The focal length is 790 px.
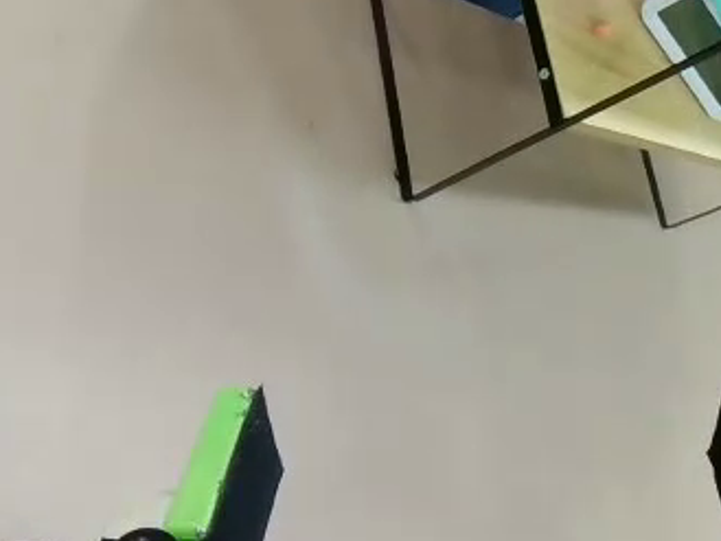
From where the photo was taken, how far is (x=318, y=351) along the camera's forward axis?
0.527m

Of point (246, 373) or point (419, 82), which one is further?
point (419, 82)

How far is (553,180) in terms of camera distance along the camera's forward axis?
748 millimetres

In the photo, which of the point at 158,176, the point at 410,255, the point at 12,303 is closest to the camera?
the point at 12,303

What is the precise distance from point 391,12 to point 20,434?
47.2cm

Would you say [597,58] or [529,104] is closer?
[597,58]

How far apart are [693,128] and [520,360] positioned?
9.66 inches

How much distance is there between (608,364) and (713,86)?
279mm

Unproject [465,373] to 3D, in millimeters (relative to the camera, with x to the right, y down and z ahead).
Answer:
(80, 80, 603)

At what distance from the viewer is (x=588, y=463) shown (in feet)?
2.168

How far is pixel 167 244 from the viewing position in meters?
0.478

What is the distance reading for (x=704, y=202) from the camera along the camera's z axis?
0.948m

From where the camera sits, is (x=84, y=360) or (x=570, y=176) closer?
(x=84, y=360)

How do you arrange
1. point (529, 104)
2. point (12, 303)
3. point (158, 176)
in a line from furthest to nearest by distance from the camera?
point (529, 104) > point (158, 176) > point (12, 303)

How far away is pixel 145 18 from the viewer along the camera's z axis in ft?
1.680

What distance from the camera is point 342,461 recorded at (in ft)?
1.684

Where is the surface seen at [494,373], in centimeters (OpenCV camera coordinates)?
(10.5, 8.3, 62.3)

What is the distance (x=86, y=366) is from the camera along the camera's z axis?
424mm

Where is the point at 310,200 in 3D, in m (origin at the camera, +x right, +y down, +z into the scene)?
(-0.036, -0.049, 0.560)

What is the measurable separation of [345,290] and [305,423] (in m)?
0.103

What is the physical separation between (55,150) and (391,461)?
29.8 cm

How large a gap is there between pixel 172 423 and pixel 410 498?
18.3 centimetres

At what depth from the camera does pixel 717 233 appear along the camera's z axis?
95.6cm
